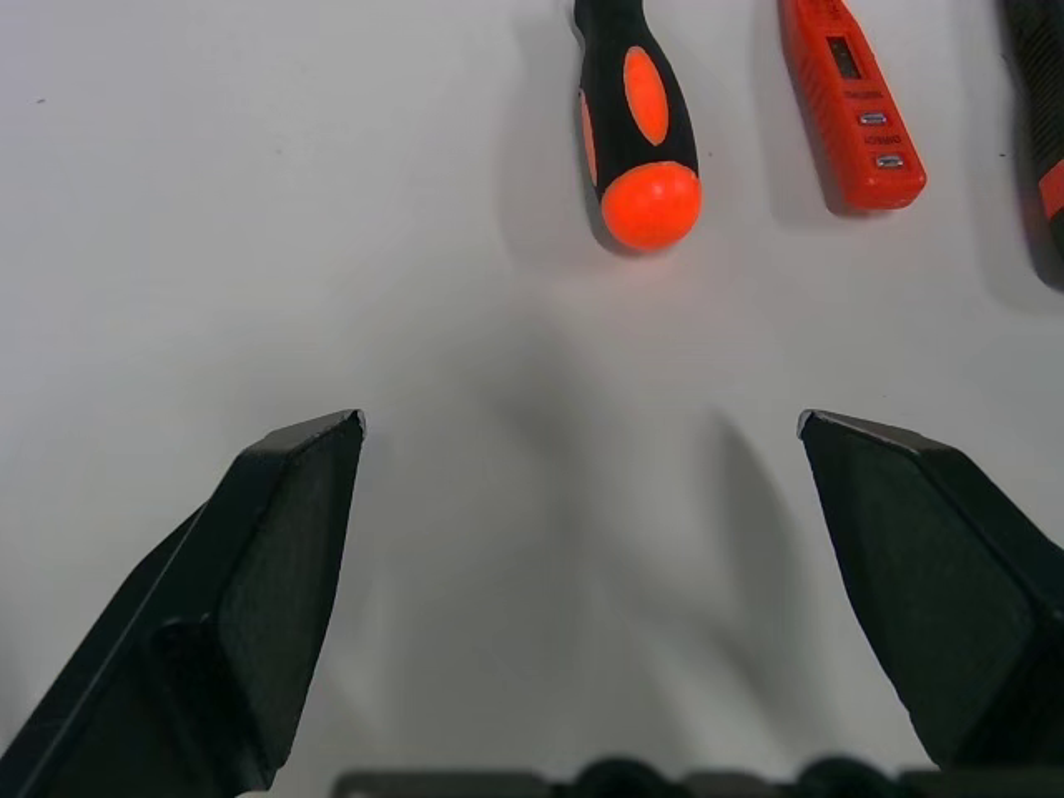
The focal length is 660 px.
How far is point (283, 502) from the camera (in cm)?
7.1
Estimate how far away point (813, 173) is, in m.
0.155
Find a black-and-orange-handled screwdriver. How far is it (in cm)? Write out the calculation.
Pixel: (637, 123)
Edge pixels: (584, 130), (687, 113)
Size in pixels = √((687 - 584)² + (130 - 113)²) = 104 px
Actual size ≈ 2.2 cm
Depth = focal length · actual size / size in pixels = 660 · 2.2 / 104 = 14.0 cm
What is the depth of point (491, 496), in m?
0.124
